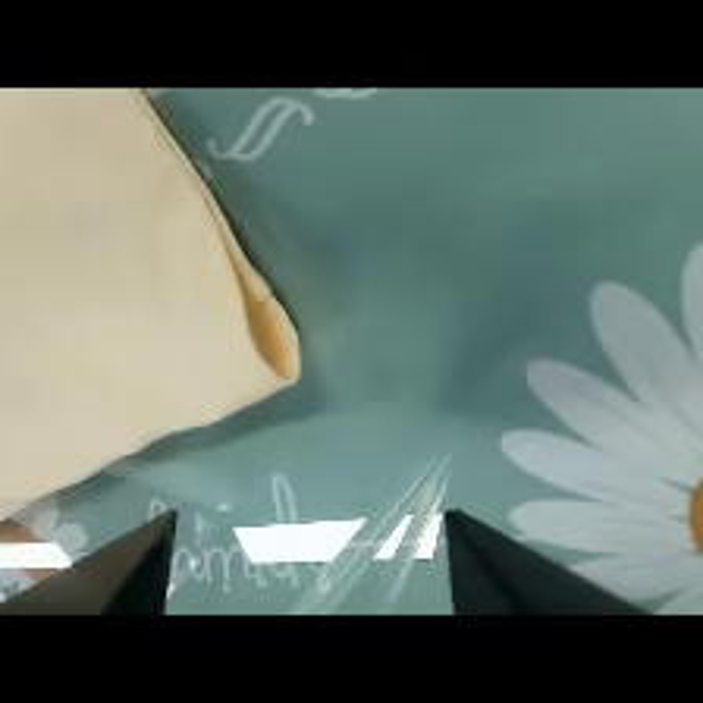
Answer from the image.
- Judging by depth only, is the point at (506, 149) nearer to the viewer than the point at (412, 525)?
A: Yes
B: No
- A: Yes
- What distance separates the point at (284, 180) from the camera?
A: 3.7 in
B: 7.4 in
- B: 7.4 in
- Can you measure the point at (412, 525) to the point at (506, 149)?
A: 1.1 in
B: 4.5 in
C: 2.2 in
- B: 4.5 in
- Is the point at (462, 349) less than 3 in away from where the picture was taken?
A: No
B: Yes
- A: No
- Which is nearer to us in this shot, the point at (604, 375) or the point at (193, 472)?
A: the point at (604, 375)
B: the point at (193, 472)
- A: the point at (604, 375)
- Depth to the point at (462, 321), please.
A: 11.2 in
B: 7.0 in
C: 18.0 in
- B: 7.0 in
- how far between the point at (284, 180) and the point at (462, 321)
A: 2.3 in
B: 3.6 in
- A: 2.3 in
